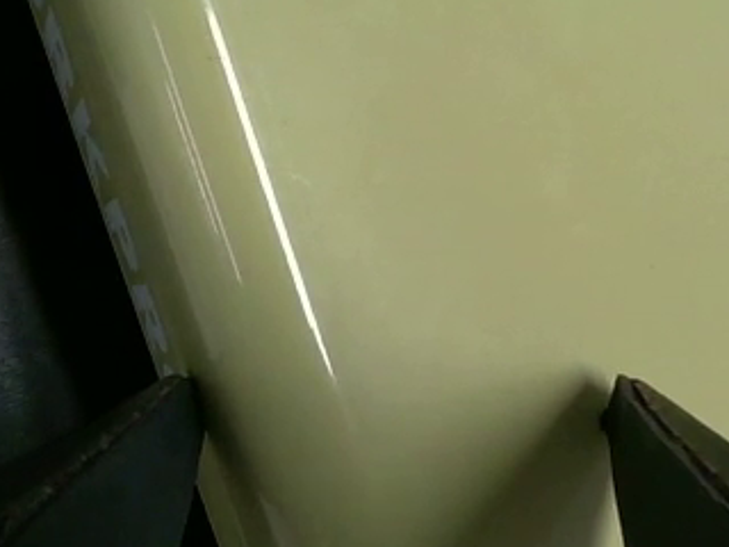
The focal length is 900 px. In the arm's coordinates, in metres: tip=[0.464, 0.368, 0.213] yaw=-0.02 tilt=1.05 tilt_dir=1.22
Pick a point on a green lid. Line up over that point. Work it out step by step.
Green lid: pixel (511, 149)
Going straight down, the gripper lands at: (404, 397)
Offset right in the image ~ 0.010 m
Offset up in the image ~ 0.039 m
Image right, in the arm's axes = (cos(yaw), sin(yaw)) = (cos(-0.02), sin(-0.02)) = (1.000, -0.020)
Image up, in the arm's axes = (-sin(yaw), cos(yaw)) = (0.020, 1.000)
Move = offset right * image right + offset up * image up = 0.010 * (1.000, -0.020) + 0.039 * (0.020, 1.000) = (0.011, 0.039) m
Target = tip + move = (0.464, 0.368) + (0.011, 0.039) = (0.475, 0.407) m
Distance to move = sqrt(0.011**2 + 0.039**2) = 0.041 m
Lined up before moving (within 0.02 m)? 0.041 >= 0.02, so no
